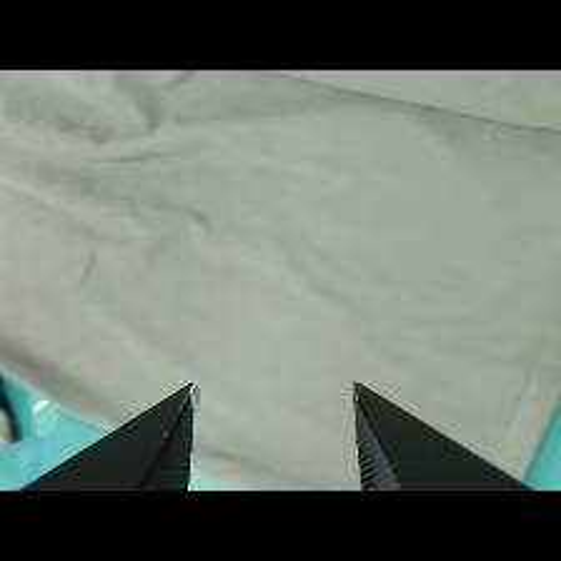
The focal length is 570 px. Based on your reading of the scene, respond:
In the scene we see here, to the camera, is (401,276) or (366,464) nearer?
(366,464)

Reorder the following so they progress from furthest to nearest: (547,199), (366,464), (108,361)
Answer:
(108,361) > (547,199) > (366,464)

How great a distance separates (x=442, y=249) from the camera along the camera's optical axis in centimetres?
35.8

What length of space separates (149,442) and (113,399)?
34.9cm

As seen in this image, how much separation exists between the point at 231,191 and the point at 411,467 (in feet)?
1.018

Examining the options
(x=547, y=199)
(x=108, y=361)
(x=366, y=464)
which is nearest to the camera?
(x=366, y=464)

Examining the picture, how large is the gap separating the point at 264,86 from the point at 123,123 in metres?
0.108

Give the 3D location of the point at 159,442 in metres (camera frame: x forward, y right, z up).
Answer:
(0.130, -0.019, -0.029)

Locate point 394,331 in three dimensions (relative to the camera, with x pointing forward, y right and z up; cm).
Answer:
(37.6, 9.9, -1.3)

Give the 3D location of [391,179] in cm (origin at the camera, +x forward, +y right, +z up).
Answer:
(36.2, 9.4, 8.4)

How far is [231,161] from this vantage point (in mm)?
396

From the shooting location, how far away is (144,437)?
13.0cm

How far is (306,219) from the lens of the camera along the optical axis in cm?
38.5

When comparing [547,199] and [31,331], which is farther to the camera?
[31,331]

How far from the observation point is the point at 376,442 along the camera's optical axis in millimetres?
136

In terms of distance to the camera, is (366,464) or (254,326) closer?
(366,464)

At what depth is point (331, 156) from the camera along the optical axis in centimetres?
37.3

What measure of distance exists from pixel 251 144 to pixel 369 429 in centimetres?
28.7

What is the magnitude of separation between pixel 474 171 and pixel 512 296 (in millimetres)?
79

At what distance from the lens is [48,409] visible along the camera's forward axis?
19.13 inches

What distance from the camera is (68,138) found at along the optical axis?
432 mm

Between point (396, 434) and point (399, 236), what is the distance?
0.258m

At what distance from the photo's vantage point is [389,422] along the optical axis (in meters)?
0.135
